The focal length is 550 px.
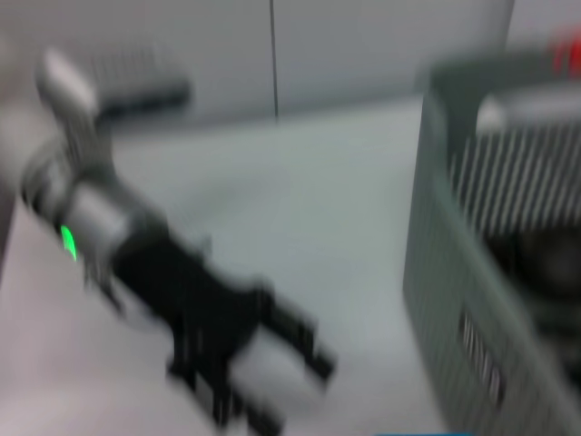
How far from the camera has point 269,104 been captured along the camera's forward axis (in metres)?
0.694

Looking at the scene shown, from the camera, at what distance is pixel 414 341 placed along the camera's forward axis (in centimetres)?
44.1

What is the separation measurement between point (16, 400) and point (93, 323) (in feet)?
0.260

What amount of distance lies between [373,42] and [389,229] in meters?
0.335

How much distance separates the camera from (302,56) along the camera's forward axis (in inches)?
29.50

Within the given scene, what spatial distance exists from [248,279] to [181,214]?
0.368 ft

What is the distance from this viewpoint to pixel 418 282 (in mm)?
417

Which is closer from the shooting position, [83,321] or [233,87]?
[83,321]

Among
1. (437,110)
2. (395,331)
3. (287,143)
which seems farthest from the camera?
(287,143)

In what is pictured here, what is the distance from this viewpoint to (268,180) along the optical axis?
584 mm

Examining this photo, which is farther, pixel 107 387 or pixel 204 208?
pixel 204 208

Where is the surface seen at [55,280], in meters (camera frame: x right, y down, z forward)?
(-0.217, 0.055, 0.502)

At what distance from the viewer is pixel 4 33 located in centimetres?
64.6

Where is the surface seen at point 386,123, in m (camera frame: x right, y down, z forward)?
(0.107, -0.114, 0.652)

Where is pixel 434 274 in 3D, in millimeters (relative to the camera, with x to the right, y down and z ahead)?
(96, 38, 381)

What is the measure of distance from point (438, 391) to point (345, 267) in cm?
13.8

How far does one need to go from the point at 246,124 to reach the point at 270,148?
0.057m

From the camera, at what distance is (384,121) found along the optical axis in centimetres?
65.7

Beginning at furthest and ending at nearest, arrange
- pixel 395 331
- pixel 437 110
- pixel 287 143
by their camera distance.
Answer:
pixel 287 143
pixel 395 331
pixel 437 110

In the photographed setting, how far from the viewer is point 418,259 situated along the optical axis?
1.362 feet

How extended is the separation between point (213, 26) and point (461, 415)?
0.544 meters

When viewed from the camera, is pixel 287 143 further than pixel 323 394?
Yes

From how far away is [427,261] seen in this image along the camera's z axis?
0.395m
